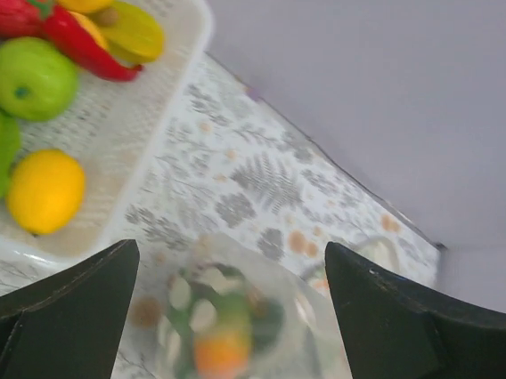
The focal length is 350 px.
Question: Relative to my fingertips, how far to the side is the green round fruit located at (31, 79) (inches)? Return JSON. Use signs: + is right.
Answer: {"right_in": -7.2}

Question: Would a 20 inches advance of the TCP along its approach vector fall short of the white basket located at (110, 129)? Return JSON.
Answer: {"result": false}

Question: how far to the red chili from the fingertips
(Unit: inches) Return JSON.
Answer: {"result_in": 11.2}

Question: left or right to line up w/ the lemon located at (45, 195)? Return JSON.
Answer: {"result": "left"}

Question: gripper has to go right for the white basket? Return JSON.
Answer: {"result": false}

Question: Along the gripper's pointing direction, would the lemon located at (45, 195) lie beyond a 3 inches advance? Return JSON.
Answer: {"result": true}

